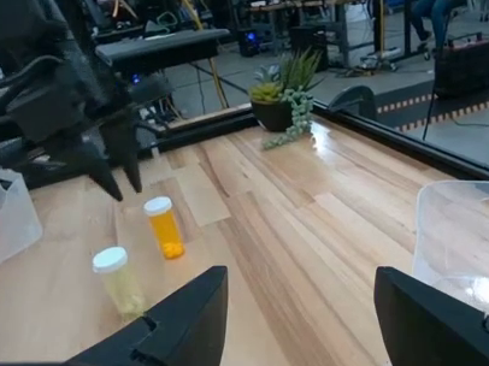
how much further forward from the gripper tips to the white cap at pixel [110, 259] ~0.176 m
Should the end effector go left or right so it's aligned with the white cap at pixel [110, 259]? left
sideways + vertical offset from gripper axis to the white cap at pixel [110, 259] left by 0.136 m and down by 0.084 m
